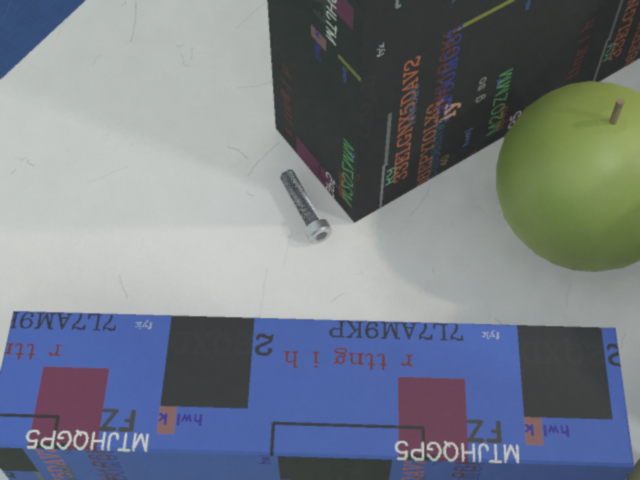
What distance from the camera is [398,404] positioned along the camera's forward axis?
0.298m

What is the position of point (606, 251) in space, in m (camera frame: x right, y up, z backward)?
(0.092, -0.004, -0.331)

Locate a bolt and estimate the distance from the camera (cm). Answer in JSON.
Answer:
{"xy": [306, 208], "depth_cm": 37.3}

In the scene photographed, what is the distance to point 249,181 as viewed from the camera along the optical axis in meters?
0.388

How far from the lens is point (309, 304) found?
14.16 inches

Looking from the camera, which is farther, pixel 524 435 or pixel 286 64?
pixel 286 64

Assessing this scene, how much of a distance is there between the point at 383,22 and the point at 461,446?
0.404 feet

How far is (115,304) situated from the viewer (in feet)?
1.181

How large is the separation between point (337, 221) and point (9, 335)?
0.126 m

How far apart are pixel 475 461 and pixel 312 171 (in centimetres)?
14.0

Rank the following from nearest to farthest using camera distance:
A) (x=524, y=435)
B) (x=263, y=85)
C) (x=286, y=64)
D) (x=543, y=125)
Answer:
(x=524, y=435), (x=543, y=125), (x=286, y=64), (x=263, y=85)

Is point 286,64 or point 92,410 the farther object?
point 286,64

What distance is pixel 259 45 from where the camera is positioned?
425 mm

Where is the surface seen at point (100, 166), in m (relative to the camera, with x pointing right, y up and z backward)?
(-0.084, 0.028, -0.392)

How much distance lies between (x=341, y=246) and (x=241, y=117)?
2.81 inches

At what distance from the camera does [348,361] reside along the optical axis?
0.306 meters

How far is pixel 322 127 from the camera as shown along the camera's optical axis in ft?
1.170

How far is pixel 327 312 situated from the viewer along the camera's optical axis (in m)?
0.358
